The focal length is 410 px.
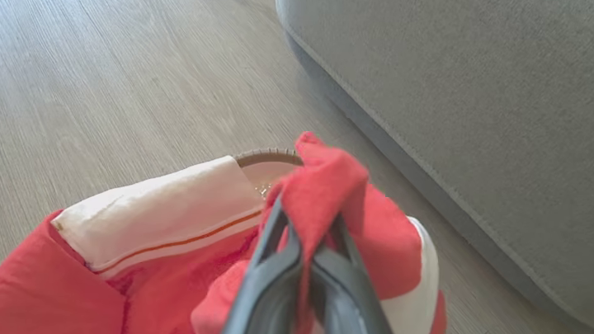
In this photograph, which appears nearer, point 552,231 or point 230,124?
point 552,231

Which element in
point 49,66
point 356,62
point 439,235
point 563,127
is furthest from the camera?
point 49,66

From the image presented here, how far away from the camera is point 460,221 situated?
436mm

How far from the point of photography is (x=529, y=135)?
31.5 centimetres

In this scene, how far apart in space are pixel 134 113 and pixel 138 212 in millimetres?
285

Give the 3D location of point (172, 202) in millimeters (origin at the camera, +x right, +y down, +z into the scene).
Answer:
(-102, 29, 336)

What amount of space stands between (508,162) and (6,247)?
523 millimetres

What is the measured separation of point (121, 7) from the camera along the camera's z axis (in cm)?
67.9

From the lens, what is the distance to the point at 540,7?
10.93 inches

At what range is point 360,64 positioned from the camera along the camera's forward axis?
0.44 metres

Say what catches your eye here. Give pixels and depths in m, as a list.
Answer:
- white panel [153, 214]: 0.330 m

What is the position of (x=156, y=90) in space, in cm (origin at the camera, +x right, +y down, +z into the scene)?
(-20.5, -11.2, 59.3)

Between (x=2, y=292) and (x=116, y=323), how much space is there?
3.24 inches

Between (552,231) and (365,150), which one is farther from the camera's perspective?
(365,150)

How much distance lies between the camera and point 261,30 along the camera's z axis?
68.7cm

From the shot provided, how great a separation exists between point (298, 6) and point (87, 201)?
0.32 metres

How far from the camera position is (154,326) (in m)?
0.33

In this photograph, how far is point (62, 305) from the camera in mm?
295
